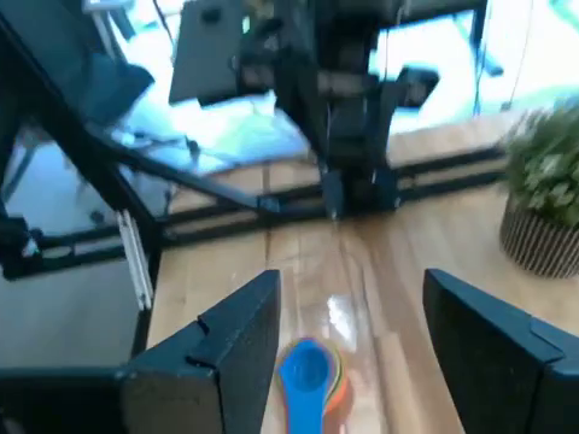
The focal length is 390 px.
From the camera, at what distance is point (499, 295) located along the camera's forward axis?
1.688 ft

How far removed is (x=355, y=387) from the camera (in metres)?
0.484

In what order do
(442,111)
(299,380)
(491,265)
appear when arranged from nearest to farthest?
(299,380) → (491,265) → (442,111)

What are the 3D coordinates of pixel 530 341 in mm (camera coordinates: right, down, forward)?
(41, 21, 63)

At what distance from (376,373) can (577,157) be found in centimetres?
34.0

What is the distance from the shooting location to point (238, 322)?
0.072 meters

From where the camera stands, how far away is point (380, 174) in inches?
26.29

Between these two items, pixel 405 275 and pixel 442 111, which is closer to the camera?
pixel 405 275

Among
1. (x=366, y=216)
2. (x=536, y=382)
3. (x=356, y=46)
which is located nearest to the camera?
(x=536, y=382)

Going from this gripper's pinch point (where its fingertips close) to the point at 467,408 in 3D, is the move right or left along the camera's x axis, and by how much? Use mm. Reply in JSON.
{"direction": "right", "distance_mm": 18}

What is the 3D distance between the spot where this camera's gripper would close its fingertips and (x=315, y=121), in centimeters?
22.8

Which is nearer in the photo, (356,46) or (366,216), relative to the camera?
(356,46)

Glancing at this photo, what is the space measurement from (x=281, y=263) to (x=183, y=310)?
16.6cm

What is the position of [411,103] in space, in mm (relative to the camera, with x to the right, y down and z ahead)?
(118, -110, 369)

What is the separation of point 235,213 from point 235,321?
25.77 inches

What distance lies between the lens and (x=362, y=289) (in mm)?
570

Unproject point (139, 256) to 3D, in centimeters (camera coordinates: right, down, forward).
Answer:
(-23.5, 6.2, 63.8)

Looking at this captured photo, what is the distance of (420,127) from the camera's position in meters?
0.760

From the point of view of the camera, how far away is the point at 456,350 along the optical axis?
0.083 meters

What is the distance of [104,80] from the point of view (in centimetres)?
191.8

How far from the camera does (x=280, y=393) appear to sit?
501mm

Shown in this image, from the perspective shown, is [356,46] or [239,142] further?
[239,142]

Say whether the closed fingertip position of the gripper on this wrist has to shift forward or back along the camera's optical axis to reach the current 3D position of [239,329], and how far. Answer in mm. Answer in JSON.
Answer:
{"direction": "back", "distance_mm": 38}

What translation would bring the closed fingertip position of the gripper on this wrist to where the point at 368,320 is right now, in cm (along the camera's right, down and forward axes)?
(9.1, 12.4, 42.9)

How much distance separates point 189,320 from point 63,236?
0.327 metres

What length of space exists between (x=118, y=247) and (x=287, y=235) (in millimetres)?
305

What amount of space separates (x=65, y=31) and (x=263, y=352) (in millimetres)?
2326
